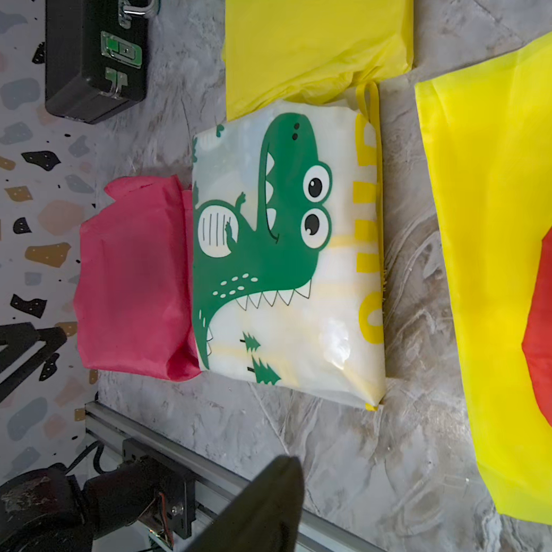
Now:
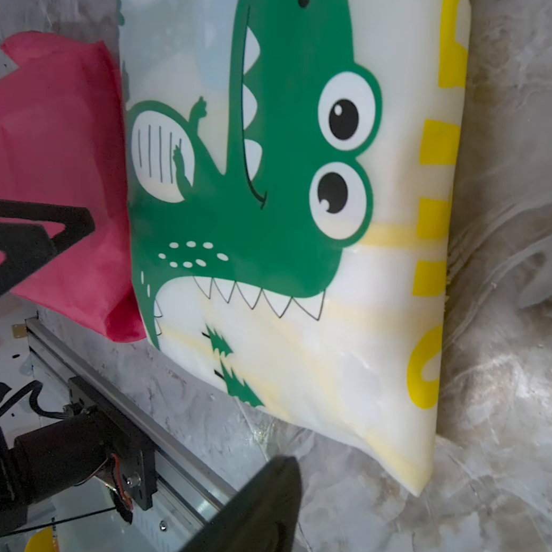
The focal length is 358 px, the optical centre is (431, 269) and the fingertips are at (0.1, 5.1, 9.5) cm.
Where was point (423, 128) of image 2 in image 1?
[353, 185]
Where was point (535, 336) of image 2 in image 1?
[434, 293]
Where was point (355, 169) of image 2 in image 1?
[322, 210]
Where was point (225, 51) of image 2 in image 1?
[256, 166]
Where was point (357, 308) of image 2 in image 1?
[329, 284]
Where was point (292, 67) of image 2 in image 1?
[290, 168]
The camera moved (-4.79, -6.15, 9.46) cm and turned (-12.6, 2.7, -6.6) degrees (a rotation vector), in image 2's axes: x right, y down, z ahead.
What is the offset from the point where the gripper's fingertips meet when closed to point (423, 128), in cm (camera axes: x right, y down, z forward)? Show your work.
Same point in image 1: (353, 185)
Lens distortion: small
With the camera's turn undone = (353, 185) rotated by (12.6, -2.7, 6.6) degrees = (344, 84)
Disparity in x = 344 - 423 = -79 px
Pixels from centre = 344 - 431 = -87 px
Depth = (focal length * move right - pixels from centre * move ahead) / disparity = (358 * (-4.79) - (-87) * 9.46) / (-79) = (-1714.82 - (-823.02)) / (-79) = -891.8 / (-79) = 11.3 cm
Right of the camera ≈ -0.2 cm
Down from the camera ≈ -4.1 cm
Offset = (right, down, depth) - fingertips = (-0.2, -4.1, 11.3) - (0.1, 5.1, 9.5) = (-0.3, -9.2, 1.8) cm
Would the fingertips close on that exact spot? no
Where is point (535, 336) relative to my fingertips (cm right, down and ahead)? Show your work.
Same point in image 1: (434, 293)
Lens distortion: small
With the camera's turn undone = (434, 293) rotated by (12.6, -2.7, 6.6) degrees = (419, 213)
Disparity in y = 213 - 336 = -123 px
Pixels from centre = 213 - 269 = -56 px
Depth = (focal length * move down - pixels from centre * move ahead) / disparity = (358 * (-6.15) - (-56) * 9.46) / (-123) = (-2201.7 - (-529.76)) / (-123) = -1671.94 / (-123) = 13.6 cm
Right of the camera ≈ 4.0 cm
Down from the camera ≈ 2.4 cm
Offset = (right, down, depth) - fingertips = (4.0, 2.4, 13.6) - (0.1, 5.1, 9.5) = (3.9, -2.7, 4.1) cm
Would the fingertips close on that exact spot? no
